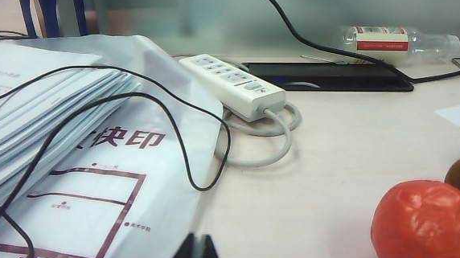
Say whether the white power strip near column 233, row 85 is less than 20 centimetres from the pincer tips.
nope
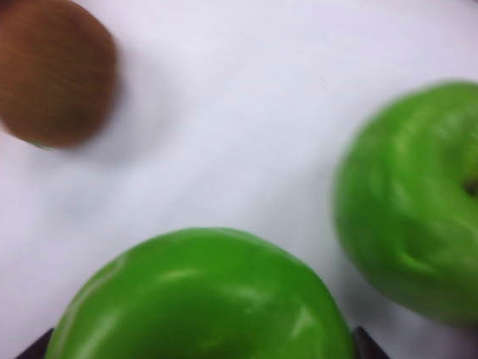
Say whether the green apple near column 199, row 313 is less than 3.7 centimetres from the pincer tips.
yep
